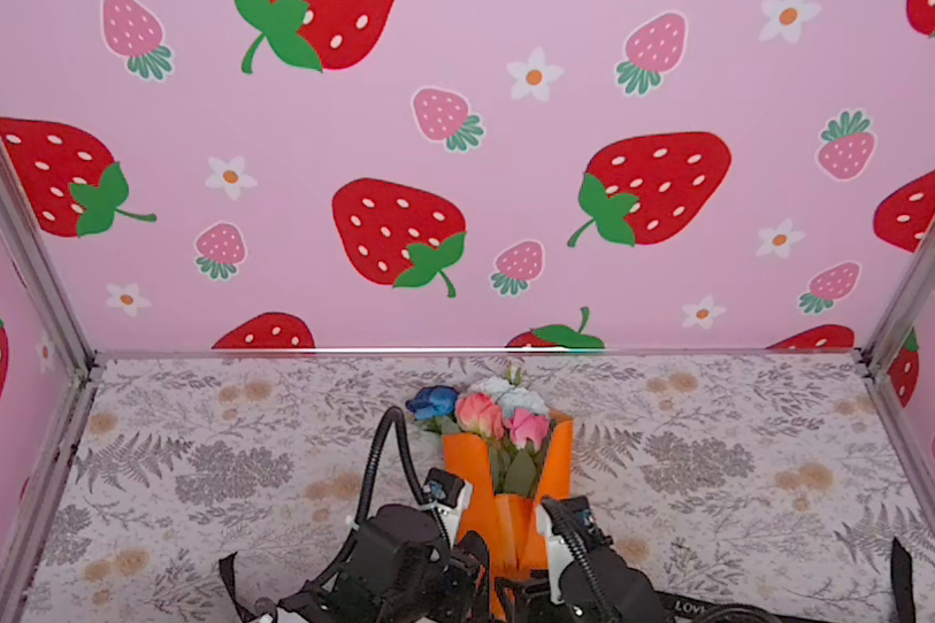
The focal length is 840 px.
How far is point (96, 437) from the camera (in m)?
1.149
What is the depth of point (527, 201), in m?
1.092
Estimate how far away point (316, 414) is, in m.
1.175
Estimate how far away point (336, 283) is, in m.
1.178
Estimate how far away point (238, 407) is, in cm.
118.0
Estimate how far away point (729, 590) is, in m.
0.999
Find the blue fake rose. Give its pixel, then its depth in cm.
(437, 399), 111.9 cm
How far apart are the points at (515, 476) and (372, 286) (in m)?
0.350
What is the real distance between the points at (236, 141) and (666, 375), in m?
0.671
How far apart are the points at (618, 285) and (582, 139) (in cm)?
23.8
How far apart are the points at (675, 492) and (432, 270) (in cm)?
44.7
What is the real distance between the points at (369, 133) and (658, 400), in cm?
53.8
